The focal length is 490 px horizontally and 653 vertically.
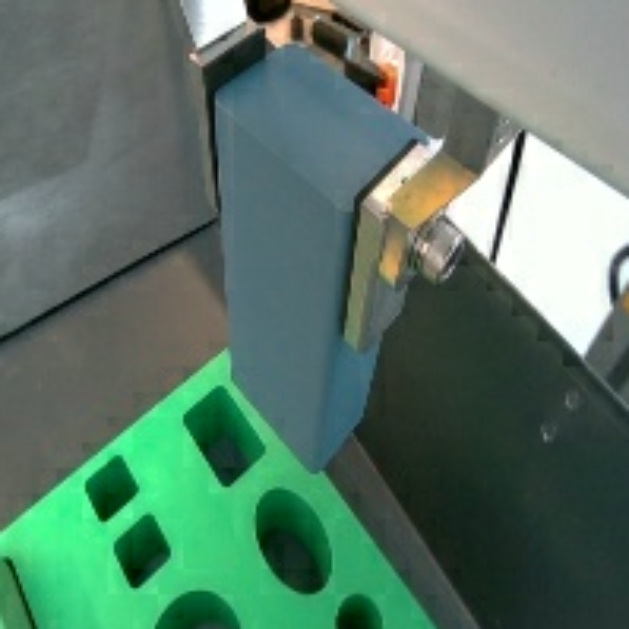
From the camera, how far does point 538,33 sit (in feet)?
0.23

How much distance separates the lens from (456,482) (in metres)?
0.32

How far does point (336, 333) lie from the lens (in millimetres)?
141

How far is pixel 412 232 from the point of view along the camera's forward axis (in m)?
0.11

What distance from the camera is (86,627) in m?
0.26

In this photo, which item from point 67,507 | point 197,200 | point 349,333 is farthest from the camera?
point 197,200

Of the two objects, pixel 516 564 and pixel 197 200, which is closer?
pixel 516 564

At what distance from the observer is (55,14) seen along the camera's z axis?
0.43 m

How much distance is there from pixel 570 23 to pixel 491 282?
8.95 inches

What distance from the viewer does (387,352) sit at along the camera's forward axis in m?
0.35

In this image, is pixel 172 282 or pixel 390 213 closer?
pixel 390 213

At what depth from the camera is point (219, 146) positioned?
135 mm

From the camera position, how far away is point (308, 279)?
13.3 cm

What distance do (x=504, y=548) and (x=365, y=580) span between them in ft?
0.29

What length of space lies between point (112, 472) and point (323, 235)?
25.5 centimetres

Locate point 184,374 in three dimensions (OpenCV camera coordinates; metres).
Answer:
(-0.108, 0.038, 0.403)

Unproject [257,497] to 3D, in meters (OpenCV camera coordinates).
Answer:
(-0.036, 0.086, 0.304)

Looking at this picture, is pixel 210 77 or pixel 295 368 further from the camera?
pixel 295 368

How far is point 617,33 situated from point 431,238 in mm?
48

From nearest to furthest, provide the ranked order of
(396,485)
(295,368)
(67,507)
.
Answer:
(295,368)
(67,507)
(396,485)

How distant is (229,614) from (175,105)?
35.5cm

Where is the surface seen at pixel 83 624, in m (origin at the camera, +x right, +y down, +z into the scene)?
(-0.128, 0.130, 0.259)

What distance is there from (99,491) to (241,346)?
0.20 m
